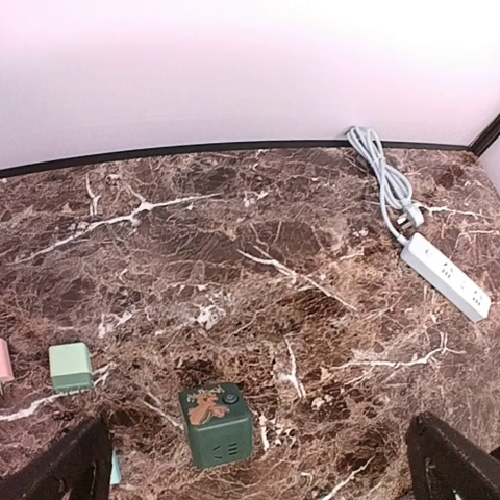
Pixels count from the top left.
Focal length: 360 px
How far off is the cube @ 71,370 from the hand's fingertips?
28.5 cm, roughly.
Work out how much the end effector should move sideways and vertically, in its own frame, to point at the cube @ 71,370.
The gripper should go 18.3 cm left and 14.2 cm down.
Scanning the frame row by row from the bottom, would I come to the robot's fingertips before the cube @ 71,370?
Yes.
